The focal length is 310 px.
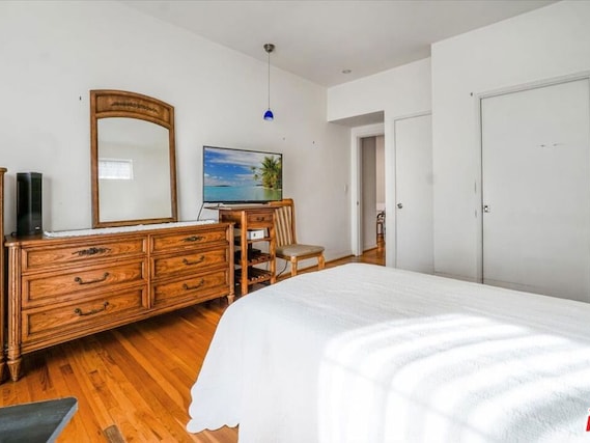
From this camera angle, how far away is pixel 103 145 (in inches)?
105

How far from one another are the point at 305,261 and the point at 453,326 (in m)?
3.71

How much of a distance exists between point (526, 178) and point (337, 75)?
2.74 m

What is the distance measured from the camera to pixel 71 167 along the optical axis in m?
2.53

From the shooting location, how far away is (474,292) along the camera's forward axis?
138cm

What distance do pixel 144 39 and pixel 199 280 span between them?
227 centimetres

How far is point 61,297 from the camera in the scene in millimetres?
2044

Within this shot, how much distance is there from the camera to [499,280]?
3270mm

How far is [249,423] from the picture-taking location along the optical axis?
1.17m

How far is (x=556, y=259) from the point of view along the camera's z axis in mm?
2947

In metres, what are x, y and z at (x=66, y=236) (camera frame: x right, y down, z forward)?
(-1.50, 0.10, 2.10)

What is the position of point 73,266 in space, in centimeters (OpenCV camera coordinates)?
(-145, 29, 209)

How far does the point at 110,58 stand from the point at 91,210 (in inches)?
51.5

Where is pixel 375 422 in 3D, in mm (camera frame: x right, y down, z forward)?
(213, 527, 814)

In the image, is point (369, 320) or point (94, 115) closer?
point (369, 320)

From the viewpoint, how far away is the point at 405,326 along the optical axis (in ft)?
3.42

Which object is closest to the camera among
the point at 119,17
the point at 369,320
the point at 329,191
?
the point at 369,320

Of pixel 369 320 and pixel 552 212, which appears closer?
pixel 369 320

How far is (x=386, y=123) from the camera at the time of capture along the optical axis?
4.42 metres

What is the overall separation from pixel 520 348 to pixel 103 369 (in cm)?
225

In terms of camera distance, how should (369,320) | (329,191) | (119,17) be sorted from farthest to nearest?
(329,191), (119,17), (369,320)

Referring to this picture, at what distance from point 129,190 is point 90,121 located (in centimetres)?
61

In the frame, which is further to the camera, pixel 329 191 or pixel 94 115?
pixel 329 191
